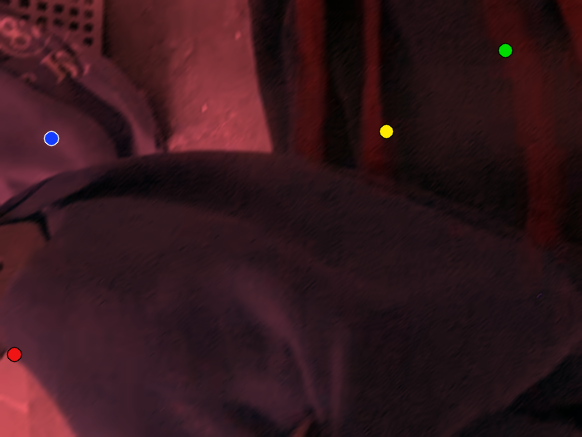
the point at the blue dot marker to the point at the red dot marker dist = 0.229 m.
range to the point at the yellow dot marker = 0.274 m.
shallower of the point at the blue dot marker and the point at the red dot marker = The point at the red dot marker.
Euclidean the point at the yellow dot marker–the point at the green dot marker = 0.071 m.
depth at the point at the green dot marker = 0.226 m.
